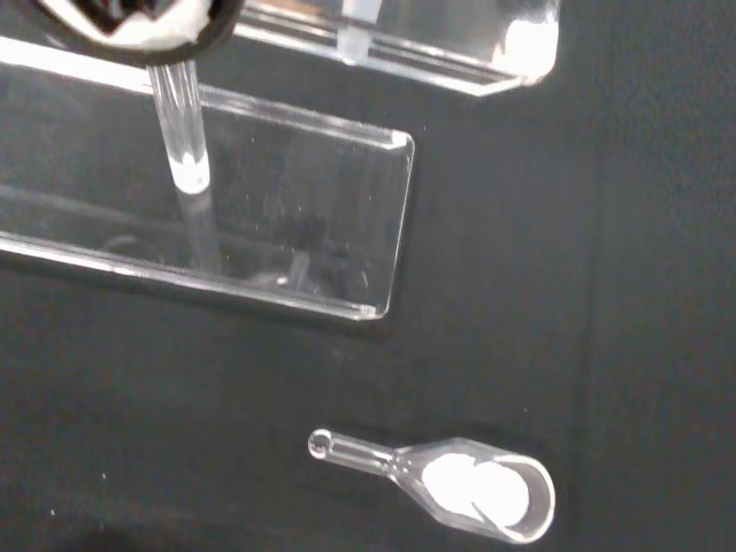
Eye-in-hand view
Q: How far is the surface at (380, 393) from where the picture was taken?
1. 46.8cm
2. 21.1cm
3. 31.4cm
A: 3
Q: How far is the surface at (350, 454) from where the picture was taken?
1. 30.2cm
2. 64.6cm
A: 1
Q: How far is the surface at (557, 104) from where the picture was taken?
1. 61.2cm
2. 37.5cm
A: 2
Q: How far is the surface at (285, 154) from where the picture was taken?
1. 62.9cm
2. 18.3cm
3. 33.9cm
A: 3
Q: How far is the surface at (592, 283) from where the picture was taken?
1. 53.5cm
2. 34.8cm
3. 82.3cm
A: 2
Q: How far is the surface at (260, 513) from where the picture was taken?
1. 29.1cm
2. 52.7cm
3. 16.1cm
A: 1
